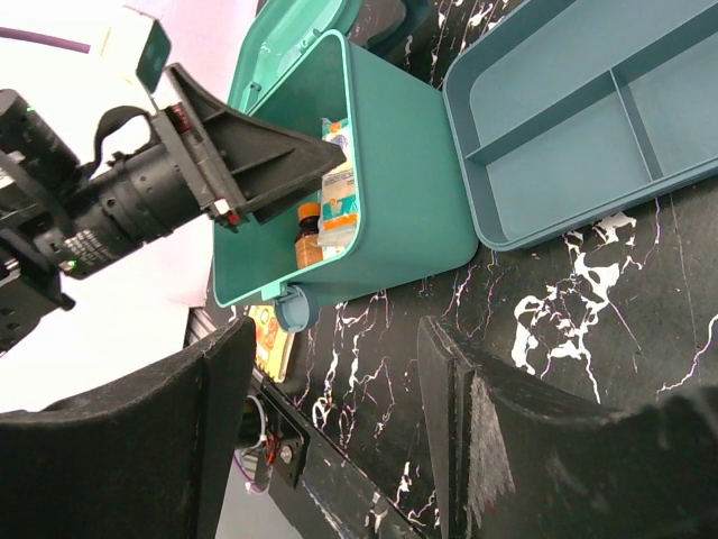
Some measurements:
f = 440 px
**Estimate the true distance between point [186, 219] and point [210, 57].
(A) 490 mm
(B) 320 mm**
A

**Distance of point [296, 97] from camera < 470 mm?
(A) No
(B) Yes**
B

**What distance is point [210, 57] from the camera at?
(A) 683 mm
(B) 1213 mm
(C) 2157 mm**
A

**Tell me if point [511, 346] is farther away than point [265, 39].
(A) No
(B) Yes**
A

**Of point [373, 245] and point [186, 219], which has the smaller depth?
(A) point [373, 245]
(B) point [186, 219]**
A

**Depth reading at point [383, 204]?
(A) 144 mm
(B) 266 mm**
B

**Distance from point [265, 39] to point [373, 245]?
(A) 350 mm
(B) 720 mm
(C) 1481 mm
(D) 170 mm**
A

